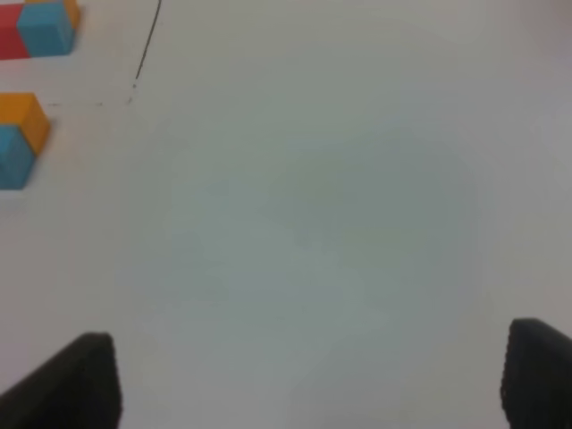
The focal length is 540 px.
sideways offset of the orange block at pixel <22, 121> from fingertips	198 mm to the left.
